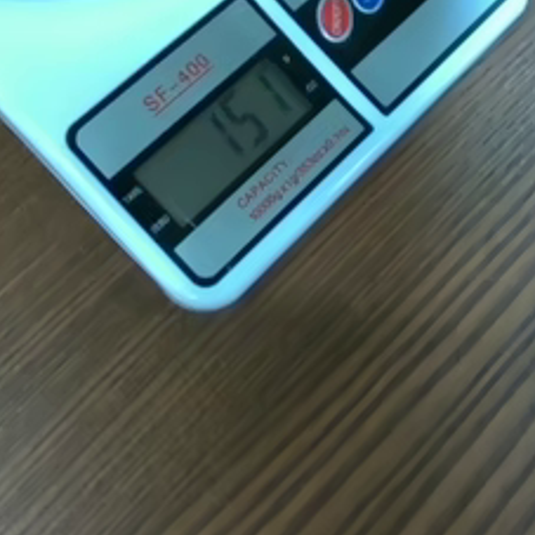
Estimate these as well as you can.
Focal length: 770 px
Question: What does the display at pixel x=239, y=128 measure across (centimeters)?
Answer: 2.0 centimeters

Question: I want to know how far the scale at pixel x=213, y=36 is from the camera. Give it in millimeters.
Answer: 214 millimeters

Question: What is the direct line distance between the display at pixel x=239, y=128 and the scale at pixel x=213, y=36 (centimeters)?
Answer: 2.7 centimeters

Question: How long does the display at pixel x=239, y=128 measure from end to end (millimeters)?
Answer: 50 millimeters

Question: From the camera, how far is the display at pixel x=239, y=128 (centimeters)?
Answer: 21.0 centimeters

